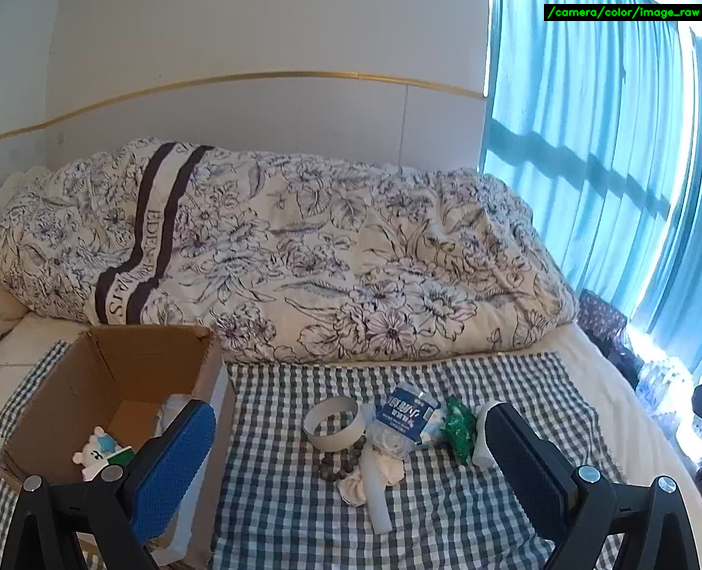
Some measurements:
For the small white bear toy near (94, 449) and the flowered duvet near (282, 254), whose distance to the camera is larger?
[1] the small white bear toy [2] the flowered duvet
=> 2
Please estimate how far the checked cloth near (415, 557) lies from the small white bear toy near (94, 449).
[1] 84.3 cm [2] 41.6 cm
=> 2
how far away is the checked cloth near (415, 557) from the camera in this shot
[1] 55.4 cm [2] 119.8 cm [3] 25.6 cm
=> 3
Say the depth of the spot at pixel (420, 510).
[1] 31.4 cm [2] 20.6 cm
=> 1
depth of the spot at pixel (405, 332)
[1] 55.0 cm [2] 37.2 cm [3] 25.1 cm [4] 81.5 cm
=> 1
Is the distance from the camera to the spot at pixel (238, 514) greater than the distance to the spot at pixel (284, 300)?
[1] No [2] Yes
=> 1
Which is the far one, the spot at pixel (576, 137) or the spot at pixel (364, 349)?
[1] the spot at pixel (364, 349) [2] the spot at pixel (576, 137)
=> 2
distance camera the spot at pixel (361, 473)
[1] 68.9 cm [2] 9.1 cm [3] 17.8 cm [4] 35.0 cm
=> 4
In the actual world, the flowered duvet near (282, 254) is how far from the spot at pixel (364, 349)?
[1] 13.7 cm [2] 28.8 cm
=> 2
